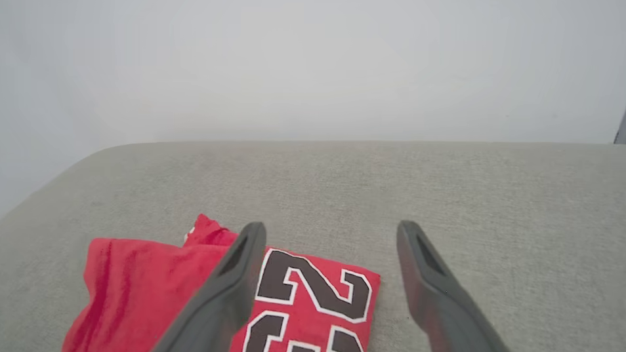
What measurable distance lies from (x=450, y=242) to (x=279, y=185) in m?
0.210

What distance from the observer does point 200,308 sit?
0.076 metres

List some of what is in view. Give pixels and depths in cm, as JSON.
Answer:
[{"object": "garment", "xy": [299, 333], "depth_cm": 20.5}]

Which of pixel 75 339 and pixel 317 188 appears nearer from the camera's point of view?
pixel 75 339

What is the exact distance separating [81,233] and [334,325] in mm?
395

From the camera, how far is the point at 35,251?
0.436 meters

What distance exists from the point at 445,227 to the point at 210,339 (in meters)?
0.268

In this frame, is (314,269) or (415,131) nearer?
(314,269)

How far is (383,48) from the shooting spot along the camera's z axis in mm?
526

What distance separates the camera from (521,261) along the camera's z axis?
0.253 m

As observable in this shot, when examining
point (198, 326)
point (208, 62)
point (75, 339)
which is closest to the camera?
point (198, 326)

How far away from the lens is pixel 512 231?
0.277 meters

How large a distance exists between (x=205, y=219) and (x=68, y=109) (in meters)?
0.791

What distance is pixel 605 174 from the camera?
315mm

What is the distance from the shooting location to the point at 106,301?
251 mm

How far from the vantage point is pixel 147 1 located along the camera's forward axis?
1.992ft

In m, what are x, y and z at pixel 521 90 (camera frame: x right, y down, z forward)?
(0.324, -0.134, 0.492)

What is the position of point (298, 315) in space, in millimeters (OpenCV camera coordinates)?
(-10, 91, 212)
